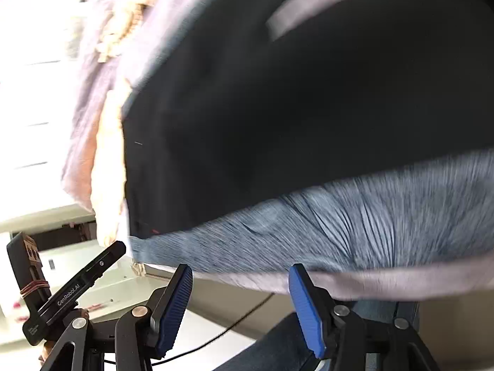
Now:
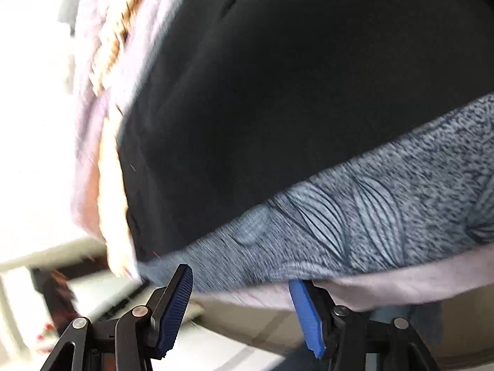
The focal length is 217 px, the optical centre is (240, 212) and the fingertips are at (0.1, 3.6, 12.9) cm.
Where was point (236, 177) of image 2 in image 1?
[254, 175]
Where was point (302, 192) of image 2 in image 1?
[317, 196]
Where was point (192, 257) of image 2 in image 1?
[197, 238]
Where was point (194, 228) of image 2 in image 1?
[203, 210]
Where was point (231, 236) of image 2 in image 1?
[243, 224]
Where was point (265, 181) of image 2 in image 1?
[283, 179]
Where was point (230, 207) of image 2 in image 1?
[244, 197]
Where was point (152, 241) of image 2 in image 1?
[153, 218]
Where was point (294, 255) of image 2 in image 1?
[309, 249]
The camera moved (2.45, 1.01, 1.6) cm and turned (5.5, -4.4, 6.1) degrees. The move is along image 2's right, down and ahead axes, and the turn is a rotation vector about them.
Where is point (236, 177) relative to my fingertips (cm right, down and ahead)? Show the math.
Match in image 1: (254, 175)
Lens distortion: small
Corrected for the turn = (254, 175) rotated by (-5.5, 4.4, -6.1) degrees = (268, 194)
Shift in x = 268 − 236 = 32 px
Pixels from centre = 268 − 240 = 28 px
Depth = (focal length × move right − pixels from centre × move ahead) ÷ shift = (217 × 2.45 − 28 × 1.6) ÷ 32 = (531.65 − 44.8) ÷ 32 = 486.85 ÷ 32 = 15.2 cm
Right of the camera = (x − centre x) × depth ÷ focal length = (236 − 240) × 15.2 ÷ 217 = -0.3 cm
Down from the camera = (y − centre y) × depth ÷ focal length = (177 − 212) × 15.2 ÷ 217 = -2.5 cm
From the fingertips = (right, down, depth) − fingertips = (-0.3, -2.5, 15.2) − (0.1, 3.6, 12.9) = (-0.4, -6.1, 2.3) cm
Between the fingers? no
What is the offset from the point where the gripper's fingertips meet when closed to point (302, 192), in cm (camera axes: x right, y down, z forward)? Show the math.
Match in image 1: (317, 196)
Lens distortion: too large to triangulate
Depth by eye ≈ 11.2 cm
Right of the camera = (x − centre x) × depth ÷ focal length = (302 − 240) × 11.2 ÷ 217 = 3.2 cm
Down from the camera = (y − centre y) × depth ÷ focal length = (192 − 212) × 11.2 ÷ 217 = -1.0 cm
From the fingertips = (right, down, depth) − fingertips = (3.2, -1.0, 11.2) − (0.1, 3.6, 12.9) = (3.1, -4.6, -1.7) cm
Between the fingers? no
